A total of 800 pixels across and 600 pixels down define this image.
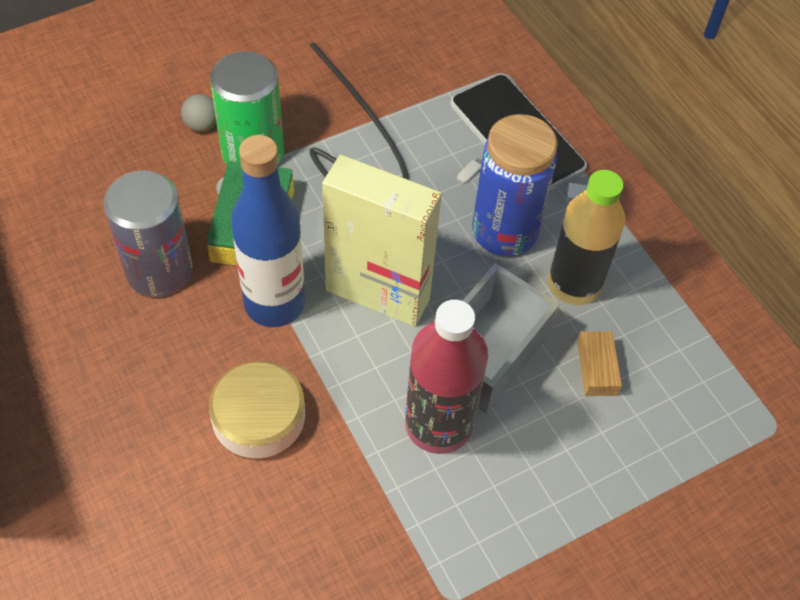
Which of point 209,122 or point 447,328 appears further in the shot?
point 209,122

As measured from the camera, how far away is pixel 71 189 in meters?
1.162

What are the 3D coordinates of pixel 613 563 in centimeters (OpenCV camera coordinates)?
(18.5, 22.8, 97.1)

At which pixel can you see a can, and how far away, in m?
[149, 232], 1.003 m

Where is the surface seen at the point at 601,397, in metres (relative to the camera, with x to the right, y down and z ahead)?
(0.190, 0.092, 1.056)

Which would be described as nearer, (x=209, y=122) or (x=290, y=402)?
(x=290, y=402)

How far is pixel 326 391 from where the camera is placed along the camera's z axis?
1049 mm

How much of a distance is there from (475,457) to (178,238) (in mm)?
340

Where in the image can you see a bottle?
(588, 240)

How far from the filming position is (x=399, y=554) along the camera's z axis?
3.177 ft

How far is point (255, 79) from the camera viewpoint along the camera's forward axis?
108.8cm

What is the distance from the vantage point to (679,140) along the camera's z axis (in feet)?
7.600

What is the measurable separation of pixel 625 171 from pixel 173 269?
0.489 meters

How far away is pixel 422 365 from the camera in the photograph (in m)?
0.909

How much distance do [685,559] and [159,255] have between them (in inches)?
21.41

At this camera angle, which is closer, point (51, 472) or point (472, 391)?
point (472, 391)

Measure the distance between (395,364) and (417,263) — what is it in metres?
0.118

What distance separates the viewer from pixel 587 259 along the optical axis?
104.1cm

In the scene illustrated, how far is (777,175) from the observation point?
227.7 centimetres
